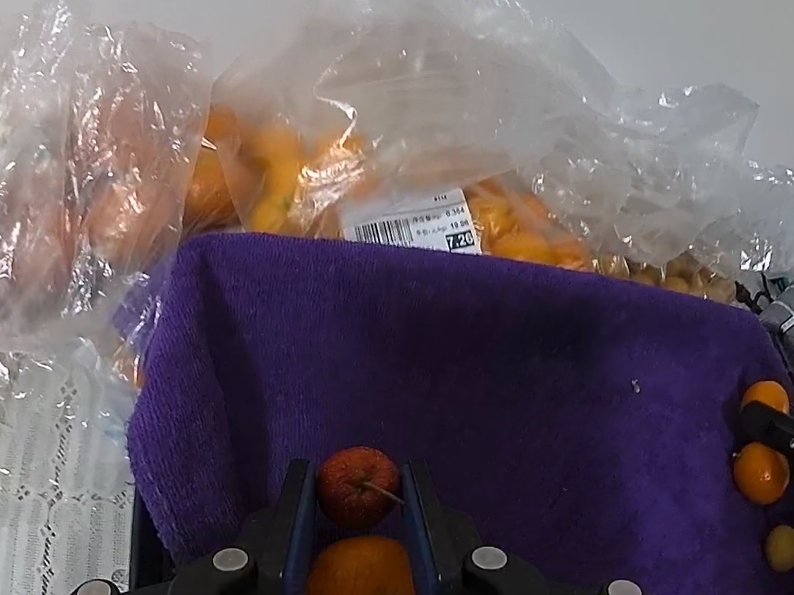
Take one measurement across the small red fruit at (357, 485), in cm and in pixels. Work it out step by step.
Physical size ≈ 2.2 cm
Edge pixels: (356, 447), (359, 528)
Size in the image = sqrt((359 - 356)^2 + (528 - 447)^2) = 81 px
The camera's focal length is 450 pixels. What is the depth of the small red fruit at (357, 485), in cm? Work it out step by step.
Depth = focal length * physical size / size in the image = 450 * 2.2 / 81 = 12.2 cm
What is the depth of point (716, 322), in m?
0.198
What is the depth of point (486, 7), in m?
0.155
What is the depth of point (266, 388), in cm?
15.1
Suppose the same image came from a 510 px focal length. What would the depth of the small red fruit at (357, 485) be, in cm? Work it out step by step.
Depth = focal length * physical size / size in the image = 510 * 2.2 / 81 = 13.9 cm
